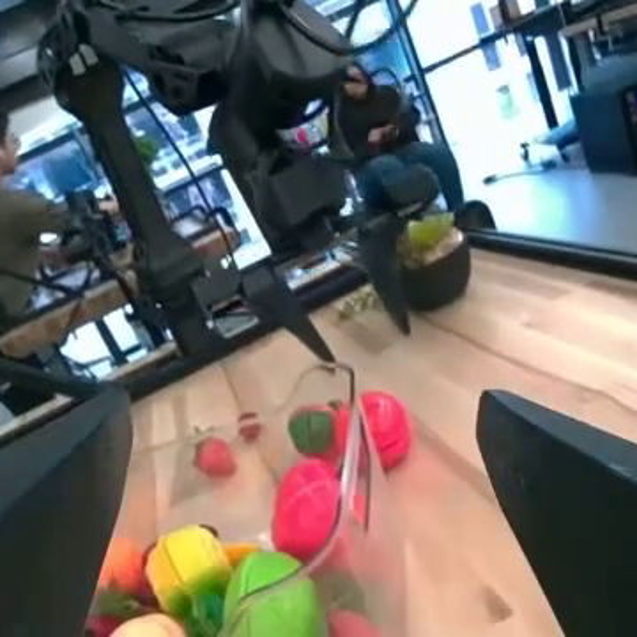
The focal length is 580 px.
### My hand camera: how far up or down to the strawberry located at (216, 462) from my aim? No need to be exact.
down: 0.23 m

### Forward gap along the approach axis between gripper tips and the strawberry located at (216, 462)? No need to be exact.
0.32 m

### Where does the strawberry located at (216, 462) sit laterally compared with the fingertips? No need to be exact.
left: 0.05 m

